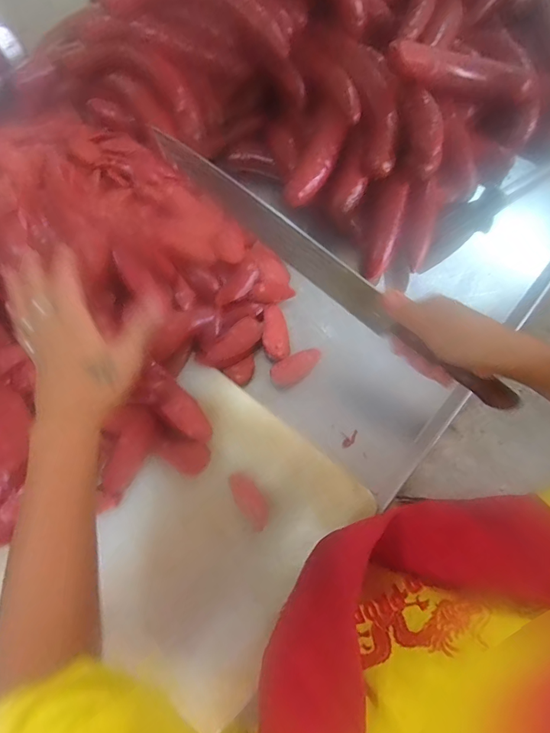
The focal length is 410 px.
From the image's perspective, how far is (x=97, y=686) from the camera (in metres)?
0.254

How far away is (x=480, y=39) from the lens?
614mm

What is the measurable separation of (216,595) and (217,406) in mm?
192

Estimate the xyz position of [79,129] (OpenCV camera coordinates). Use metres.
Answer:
(-0.263, -0.318, 0.553)

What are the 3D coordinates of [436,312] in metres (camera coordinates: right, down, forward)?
(0.141, -0.047, 0.360)

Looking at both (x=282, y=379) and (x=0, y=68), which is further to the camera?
(x=0, y=68)

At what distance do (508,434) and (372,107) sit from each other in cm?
118.2

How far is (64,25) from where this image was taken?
628 mm

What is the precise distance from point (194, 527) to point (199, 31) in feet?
2.040

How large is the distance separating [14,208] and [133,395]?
20.2 centimetres

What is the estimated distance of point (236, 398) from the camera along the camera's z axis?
18.76 inches

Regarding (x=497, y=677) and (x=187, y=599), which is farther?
(x=187, y=599)

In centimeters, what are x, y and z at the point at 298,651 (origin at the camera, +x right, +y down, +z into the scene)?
(1.4, 16.5, 23.8)

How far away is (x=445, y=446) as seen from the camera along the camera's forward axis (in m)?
1.391

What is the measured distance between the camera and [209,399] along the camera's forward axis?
47.2 centimetres

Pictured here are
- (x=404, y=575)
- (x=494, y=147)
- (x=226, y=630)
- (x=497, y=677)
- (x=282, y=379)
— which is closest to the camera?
(x=497, y=677)

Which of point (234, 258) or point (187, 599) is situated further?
point (234, 258)

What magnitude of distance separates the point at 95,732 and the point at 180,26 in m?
0.731

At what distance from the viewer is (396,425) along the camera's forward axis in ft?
2.398

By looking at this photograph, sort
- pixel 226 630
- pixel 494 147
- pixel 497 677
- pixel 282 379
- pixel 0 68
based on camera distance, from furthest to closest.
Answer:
pixel 0 68, pixel 494 147, pixel 282 379, pixel 226 630, pixel 497 677

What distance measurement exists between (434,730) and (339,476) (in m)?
0.287

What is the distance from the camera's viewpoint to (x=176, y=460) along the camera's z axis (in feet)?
1.466

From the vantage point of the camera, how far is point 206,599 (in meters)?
0.407
